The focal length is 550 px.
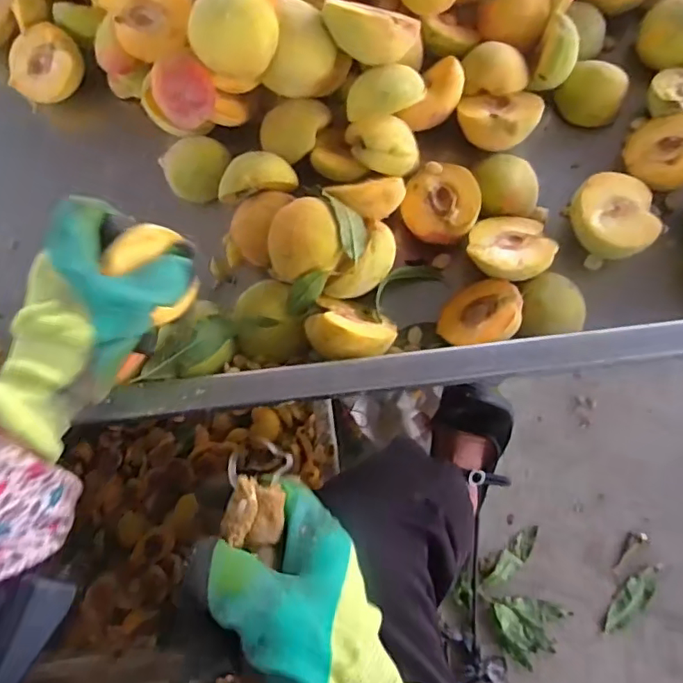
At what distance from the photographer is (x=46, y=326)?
0.298 m

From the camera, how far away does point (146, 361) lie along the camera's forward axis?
38.9cm

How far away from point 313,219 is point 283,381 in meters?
0.109

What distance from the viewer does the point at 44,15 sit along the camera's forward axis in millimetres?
463

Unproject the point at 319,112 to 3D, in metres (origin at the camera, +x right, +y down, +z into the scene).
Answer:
(-0.017, -0.182, 0.426)

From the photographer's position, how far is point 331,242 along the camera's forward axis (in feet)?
1.214

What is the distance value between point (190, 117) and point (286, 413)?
1.127 feet

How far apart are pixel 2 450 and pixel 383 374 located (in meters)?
0.213

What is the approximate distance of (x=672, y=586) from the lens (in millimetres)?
731

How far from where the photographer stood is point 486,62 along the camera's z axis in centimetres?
43.1

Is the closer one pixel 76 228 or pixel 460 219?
pixel 76 228

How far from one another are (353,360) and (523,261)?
5.50 inches

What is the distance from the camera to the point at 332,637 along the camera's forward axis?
26.1 centimetres

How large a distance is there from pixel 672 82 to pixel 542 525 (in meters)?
0.564

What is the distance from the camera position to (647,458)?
2.521ft

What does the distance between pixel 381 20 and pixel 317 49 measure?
5.3 centimetres

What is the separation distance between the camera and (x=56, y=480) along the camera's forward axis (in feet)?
1.033

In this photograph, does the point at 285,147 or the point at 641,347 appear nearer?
the point at 641,347

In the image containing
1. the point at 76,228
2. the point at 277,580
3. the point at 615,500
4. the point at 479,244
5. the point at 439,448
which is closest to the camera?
the point at 277,580

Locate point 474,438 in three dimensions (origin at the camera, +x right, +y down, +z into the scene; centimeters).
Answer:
(16.1, 11.4, 66.5)

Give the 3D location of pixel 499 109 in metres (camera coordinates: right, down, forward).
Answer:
(0.125, -0.184, 0.420)

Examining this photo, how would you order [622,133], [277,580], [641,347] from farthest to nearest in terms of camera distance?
[622,133], [641,347], [277,580]

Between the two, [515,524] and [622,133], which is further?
[515,524]
